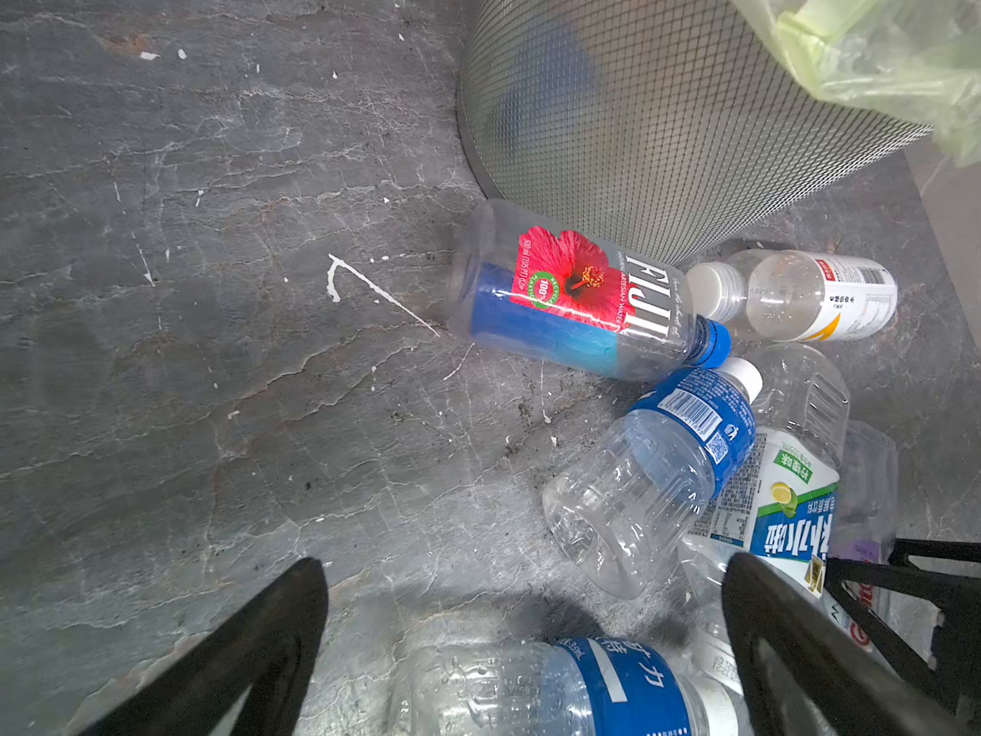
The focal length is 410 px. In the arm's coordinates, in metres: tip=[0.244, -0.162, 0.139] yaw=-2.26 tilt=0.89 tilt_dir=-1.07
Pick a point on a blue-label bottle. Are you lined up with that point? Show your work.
Blue-label bottle: pixel (551, 687)
Going straight down, the gripper lands at: (421, 544)
Gap right in the image: about 0.047 m
Gap up in the image: about -0.048 m
Image right, in the arm's axes = (cos(yaw), sin(yaw)) = (cos(-2.26), sin(-2.26)) = (-0.636, -0.772)
Image up, in the arm's axes = (-sin(yaw), cos(yaw)) = (0.772, -0.636)
Move = gap right * image right + gap up * image up = 0.047 * (-0.636, -0.772) + (-0.048) * (0.772, -0.636) = (-0.067, -0.006) m
New position = tip + move = (0.244, -0.162) + (-0.067, -0.006) = (0.177, -0.168) m
Length of the move = sqrt((-0.067)^2 + (-0.006)^2) = 0.067 m
Lined up (within 0.02 m)? 0.067 >= 0.02, so no
